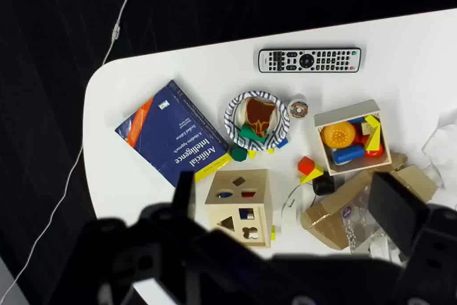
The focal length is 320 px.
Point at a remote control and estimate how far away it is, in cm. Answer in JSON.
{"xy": [322, 59], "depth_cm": 68.0}
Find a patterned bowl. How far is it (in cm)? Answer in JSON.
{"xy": [277, 134], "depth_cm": 75.7}
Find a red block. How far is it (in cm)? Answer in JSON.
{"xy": [307, 164], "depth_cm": 79.5}
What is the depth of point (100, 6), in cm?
152.5
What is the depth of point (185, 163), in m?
0.830
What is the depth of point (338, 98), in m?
0.724
